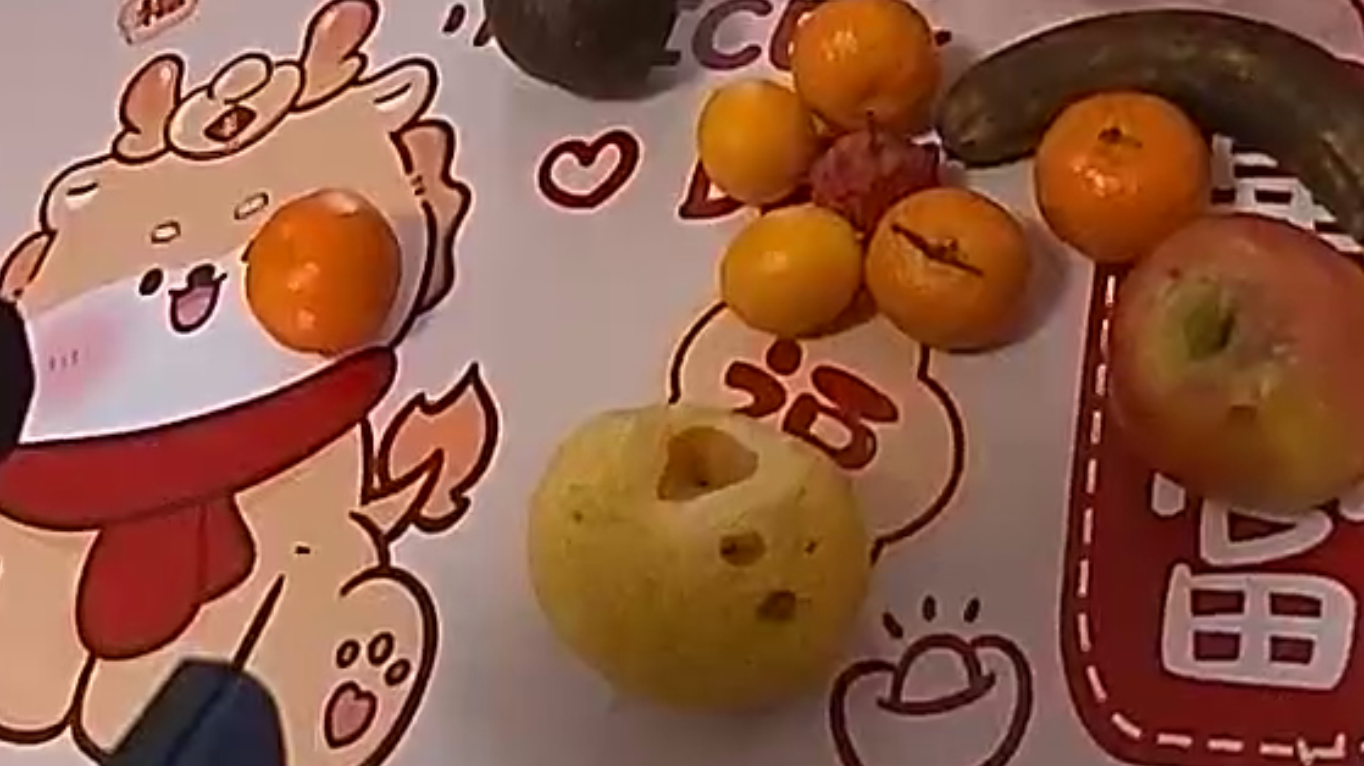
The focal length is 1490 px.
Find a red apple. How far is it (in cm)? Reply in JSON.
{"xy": [1252, 337], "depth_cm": 30.3}
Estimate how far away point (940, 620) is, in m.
0.333
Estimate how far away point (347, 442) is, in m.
0.388
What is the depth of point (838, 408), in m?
0.370
